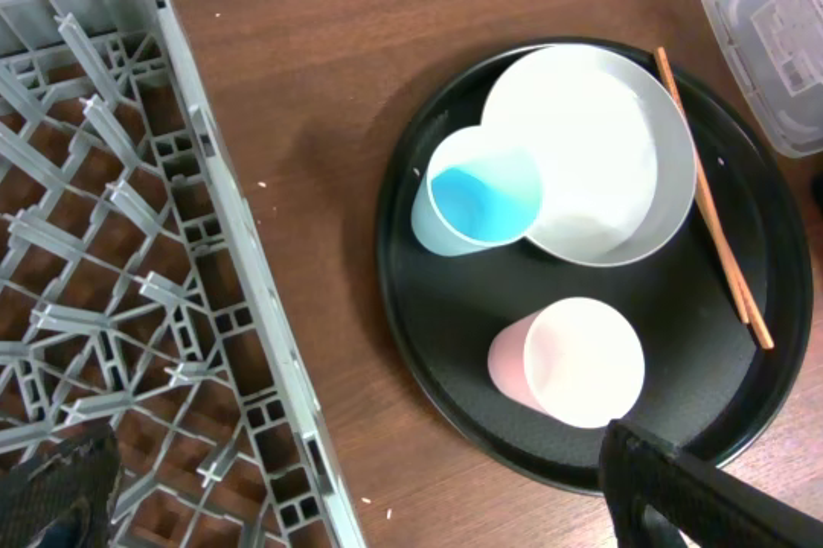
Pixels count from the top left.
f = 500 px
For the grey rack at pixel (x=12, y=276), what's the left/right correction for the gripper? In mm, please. 237 millimeters to the left
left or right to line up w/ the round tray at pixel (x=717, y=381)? right
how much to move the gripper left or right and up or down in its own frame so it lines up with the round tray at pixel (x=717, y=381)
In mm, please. 285 millimeters to the right and 179 millimeters down
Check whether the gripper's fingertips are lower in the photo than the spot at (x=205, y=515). no
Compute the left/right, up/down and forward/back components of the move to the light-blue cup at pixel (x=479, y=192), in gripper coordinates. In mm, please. 83 millimeters to the right, 31 millimeters down and 274 millimeters forward
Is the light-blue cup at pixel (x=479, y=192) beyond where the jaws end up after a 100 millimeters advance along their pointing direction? yes
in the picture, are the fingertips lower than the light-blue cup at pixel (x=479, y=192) yes
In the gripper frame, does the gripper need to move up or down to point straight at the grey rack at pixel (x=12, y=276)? down
